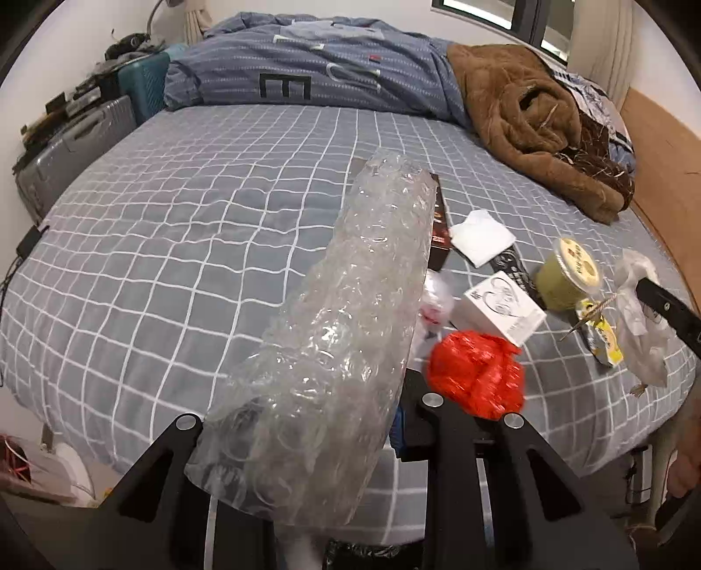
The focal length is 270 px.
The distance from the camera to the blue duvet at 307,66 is 56.0 cm.
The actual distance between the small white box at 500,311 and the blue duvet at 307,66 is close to 77.1 cm.
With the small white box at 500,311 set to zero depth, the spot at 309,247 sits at 6.8 cm.
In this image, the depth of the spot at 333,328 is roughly 6.9 cm.
